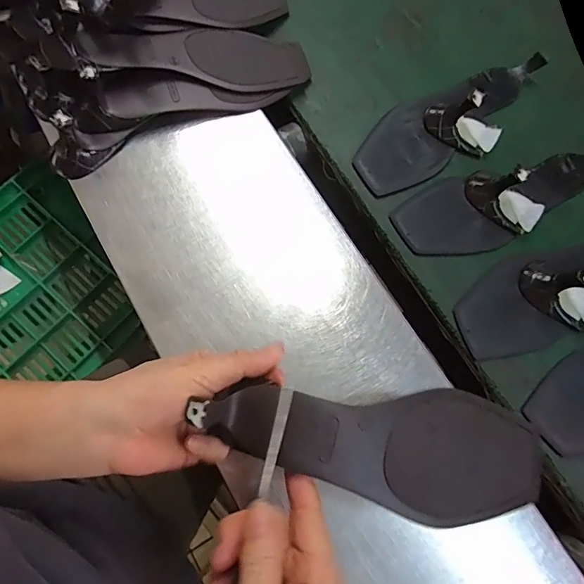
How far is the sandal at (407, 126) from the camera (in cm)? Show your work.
Opposite edges: (358, 149), (546, 63)
Real span ~ 21.1 cm
Span in the image = sqrt((546 - 358)**2 + (149 - 63)**2) = 207 px
Focal length ~ 430 px
Distance = focal length * real span / span in the image = 430 * 21.1 / 207 = 43.8 cm
